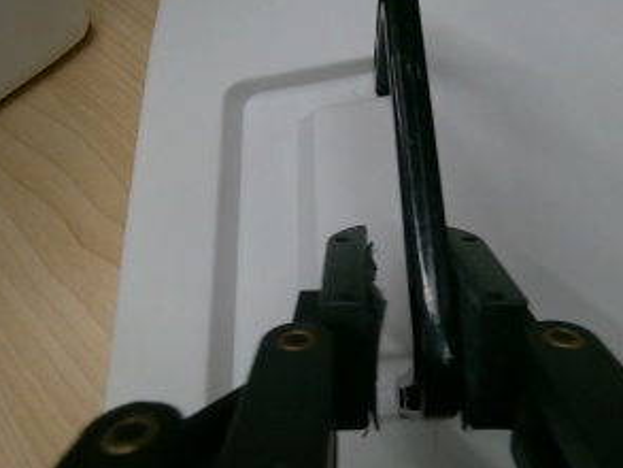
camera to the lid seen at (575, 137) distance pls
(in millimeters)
140 mm
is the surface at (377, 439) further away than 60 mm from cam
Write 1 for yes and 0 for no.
1
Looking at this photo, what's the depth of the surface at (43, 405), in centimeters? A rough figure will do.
17 cm
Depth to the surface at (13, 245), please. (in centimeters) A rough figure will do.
20 cm
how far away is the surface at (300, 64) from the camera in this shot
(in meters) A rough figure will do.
0.16 m
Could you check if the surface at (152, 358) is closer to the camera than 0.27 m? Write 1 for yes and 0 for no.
1
